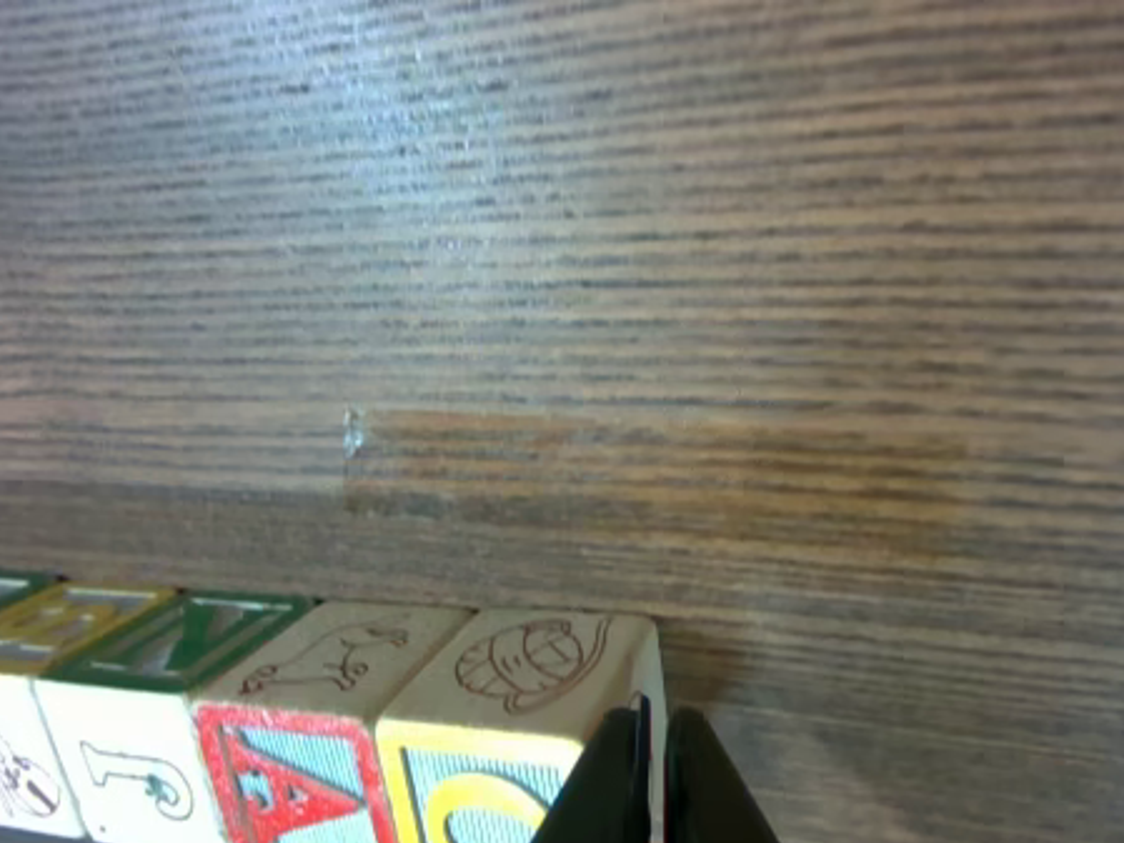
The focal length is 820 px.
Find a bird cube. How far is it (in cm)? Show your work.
Pixel: (489, 724)
Endpoints: (397, 821), (649, 624)
Size in the image = sqrt((649 - 397)^2 + (821 - 624)^2) = 320 px
True size ≈ 4.2 cm
Distance = focal length * true size / size in the image = 820 * 4.2 / 320 = 10.8 cm
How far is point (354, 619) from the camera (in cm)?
12.9
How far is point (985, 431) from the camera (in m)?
0.101
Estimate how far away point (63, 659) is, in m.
0.123
